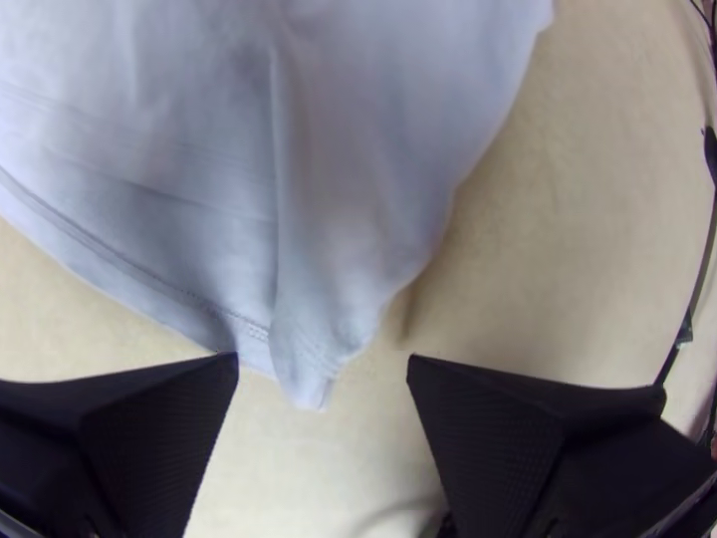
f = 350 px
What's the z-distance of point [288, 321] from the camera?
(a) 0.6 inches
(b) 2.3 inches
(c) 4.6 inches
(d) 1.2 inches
c
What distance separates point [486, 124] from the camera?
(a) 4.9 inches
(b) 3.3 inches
a
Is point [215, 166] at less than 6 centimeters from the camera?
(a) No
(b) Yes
a
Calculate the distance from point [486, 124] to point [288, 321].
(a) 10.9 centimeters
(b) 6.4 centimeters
a
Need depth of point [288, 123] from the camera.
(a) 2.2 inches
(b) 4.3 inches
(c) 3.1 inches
b
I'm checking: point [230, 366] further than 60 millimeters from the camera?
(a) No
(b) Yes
b
